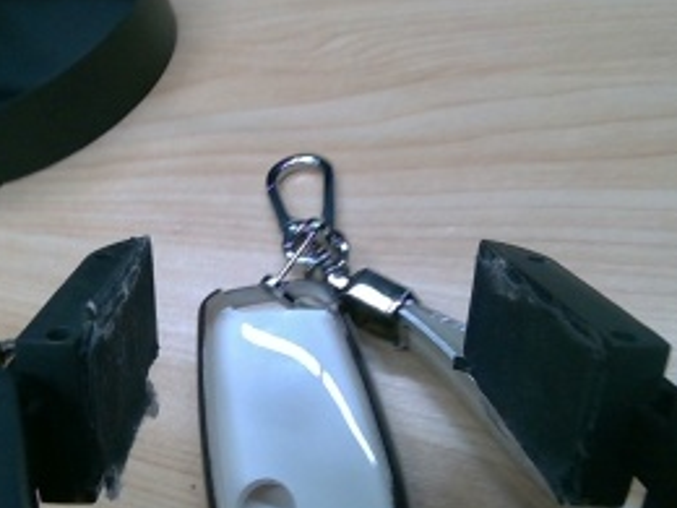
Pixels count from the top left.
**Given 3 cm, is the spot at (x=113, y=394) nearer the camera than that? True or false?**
False.

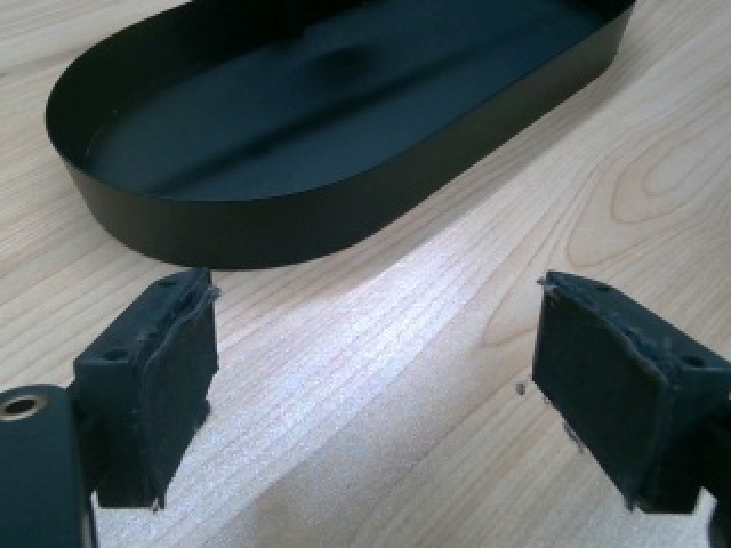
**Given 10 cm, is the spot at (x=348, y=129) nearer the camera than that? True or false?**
False.

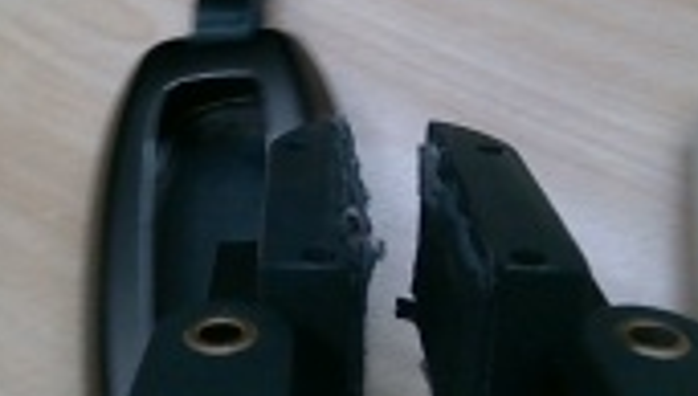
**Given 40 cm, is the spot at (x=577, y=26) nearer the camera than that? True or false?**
True.

